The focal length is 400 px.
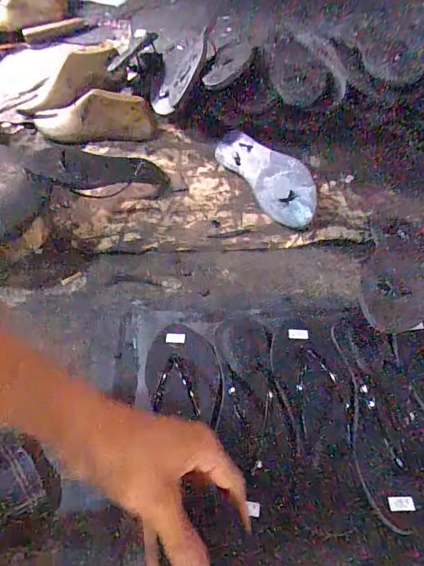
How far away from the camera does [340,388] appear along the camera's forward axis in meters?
0.46

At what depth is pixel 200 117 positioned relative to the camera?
2.378ft

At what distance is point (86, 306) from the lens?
0.55 m

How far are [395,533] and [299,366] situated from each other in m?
0.18

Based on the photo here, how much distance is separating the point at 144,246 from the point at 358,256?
12.58 inches

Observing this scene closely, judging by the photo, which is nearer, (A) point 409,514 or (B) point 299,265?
(A) point 409,514

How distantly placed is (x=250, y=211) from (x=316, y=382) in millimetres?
297

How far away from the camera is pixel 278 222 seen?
0.62 metres

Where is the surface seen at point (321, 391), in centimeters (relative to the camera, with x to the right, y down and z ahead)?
(12.8, 12.5, 46.1)

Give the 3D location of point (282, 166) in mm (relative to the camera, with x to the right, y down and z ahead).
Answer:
(112, -185, 628)

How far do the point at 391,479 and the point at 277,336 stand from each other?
196mm

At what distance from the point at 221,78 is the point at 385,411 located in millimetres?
569

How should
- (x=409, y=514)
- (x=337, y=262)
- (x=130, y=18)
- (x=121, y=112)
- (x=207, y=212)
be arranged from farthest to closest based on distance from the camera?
(x=130, y=18)
(x=121, y=112)
(x=207, y=212)
(x=337, y=262)
(x=409, y=514)

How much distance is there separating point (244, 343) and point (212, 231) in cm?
20.2

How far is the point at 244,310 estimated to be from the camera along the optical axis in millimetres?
538

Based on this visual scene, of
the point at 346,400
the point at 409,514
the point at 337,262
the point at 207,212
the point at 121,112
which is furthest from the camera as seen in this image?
the point at 121,112

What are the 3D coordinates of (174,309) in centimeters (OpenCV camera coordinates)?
(-5.2, 3.7, 54.5)

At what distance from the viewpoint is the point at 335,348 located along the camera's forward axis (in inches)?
19.34

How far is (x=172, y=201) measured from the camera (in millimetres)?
657

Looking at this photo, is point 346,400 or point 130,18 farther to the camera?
point 130,18

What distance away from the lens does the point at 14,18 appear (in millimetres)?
944

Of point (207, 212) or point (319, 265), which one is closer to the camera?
point (319, 265)

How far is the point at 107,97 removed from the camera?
27.28 inches
